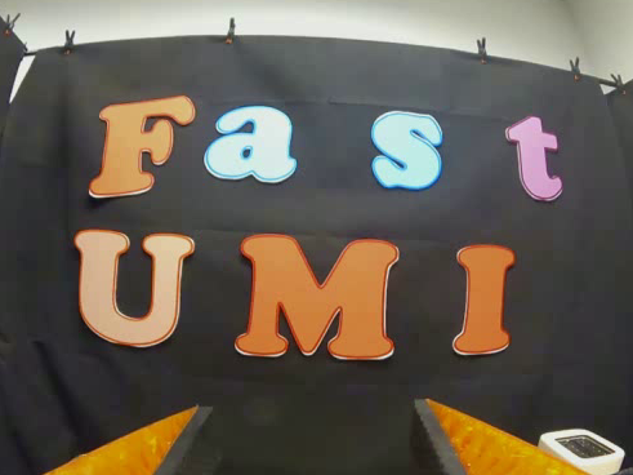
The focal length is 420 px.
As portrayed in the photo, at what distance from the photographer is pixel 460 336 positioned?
2.824 ft

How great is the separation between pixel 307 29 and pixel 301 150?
1531mm

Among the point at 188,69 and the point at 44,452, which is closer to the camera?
the point at 44,452

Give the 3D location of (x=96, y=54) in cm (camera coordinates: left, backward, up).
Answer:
(74.5, -110.6, 69.6)

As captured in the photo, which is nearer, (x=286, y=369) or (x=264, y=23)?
(x=286, y=369)

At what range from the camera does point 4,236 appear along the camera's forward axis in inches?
32.42

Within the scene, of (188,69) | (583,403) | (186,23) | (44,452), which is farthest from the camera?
(186,23)

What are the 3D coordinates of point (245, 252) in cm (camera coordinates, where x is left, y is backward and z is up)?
(15.5, -88.5, -3.8)

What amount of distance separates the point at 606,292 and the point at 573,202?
292 millimetres

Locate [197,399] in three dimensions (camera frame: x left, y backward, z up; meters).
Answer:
(0.260, -0.816, -0.410)

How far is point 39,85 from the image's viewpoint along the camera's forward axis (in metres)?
1.000

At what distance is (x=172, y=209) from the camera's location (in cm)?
91.9

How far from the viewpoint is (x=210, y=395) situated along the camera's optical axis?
2.684 feet

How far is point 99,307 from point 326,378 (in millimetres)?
547

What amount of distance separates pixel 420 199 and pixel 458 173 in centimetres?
13.7

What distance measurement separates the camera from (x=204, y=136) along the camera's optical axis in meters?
1.000

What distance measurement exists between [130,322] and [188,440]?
2.717 ft

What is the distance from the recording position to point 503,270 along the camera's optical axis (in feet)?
2.959

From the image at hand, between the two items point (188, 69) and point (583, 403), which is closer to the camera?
point (583, 403)

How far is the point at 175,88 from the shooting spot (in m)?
1.060

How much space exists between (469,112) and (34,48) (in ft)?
5.097

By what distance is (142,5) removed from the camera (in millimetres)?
2011

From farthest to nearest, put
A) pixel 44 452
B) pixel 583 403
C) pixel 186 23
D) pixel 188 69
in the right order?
pixel 186 23 → pixel 188 69 → pixel 583 403 → pixel 44 452
